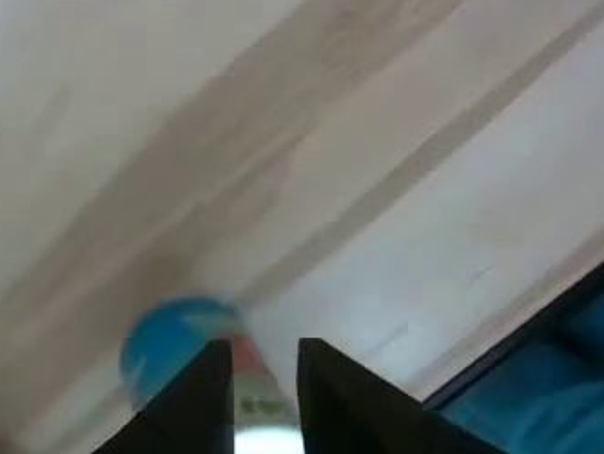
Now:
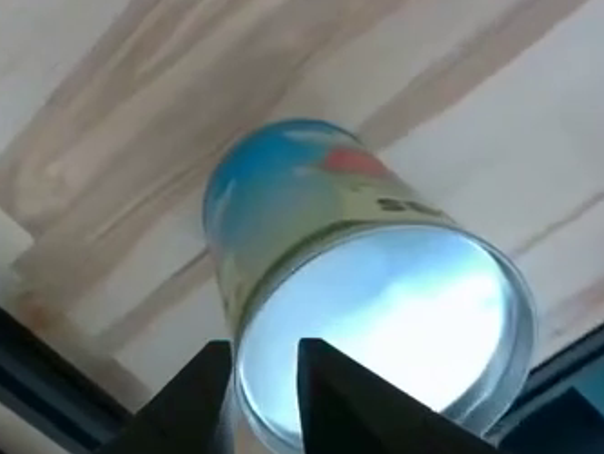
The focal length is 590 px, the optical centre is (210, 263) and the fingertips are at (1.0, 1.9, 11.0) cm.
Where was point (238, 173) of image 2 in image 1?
[147, 349]
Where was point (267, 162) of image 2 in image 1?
[167, 343]
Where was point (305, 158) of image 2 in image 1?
[196, 347]
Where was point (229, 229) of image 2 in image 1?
[142, 387]
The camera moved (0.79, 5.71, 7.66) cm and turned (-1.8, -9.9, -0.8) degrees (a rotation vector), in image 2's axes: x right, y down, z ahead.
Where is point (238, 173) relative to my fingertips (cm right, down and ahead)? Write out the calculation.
Match in image 1: (147, 349)
Lens distortion: small
Without the rotation = (147, 349) rotated by (1.8, 9.9, 0.8) degrees = (248, 330)
Disparity in y = 330 - 173 = 157 px
Pixels from centre = 330 - 263 = 67 px
Depth = (focal length × move down - pixels from centre × move ahead) / disparity = (590 × 5.71 - 67 × 7.66) / 157 = (3368.9 - 513.22) / 157 = 2855.68 / 157 = 18.2 cm
Right of the camera = (x - centre x) × depth / focal length = (238 - 210) × 18.2 / 590 = 0.9 cm
Down from the camera = (y - centre y) × depth / focal length = (173 - 263) × 18.2 / 590 = -2.8 cm
From the fingertips = (right, down, depth) - fingertips = (0.9, -2.8, 18.2) - (1.0, 1.9, 11.0) = (-0.1, -4.7, 7.2) cm
Between the fingers? no
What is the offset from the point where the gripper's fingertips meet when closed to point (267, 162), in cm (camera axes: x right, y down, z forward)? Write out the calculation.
Match in image 1: (167, 343)
Lens distortion: small
Without the rotation = (167, 343) rotated by (1.8, 9.9, 0.8) degrees = (268, 324)
Disparity in y = 324 - 162 = 162 px
Pixels from centre = 324 - 263 = 61 px
Depth = (focal length × move down - pixels from centre × move ahead) / disparity = (590 × 5.71 - 61 × 7.66) / 162 = (3368.9 - 467.26) / 162 = 2901.64 / 162 = 17.9 cm
Right of the camera = (x - centre x) × depth / focal length = (267 - 210) × 17.9 / 590 = 1.7 cm
Down from the camera = (y - centre y) × depth / focal length = (162 - 263) × 17.9 / 590 = -3.1 cm
From the fingertips = (right, down, depth) - fingertips = (1.7, -3.1, 17.9) - (1.0, 1.9, 11.0) = (0.7, -5.0, 6.9) cm
Between the fingers? no
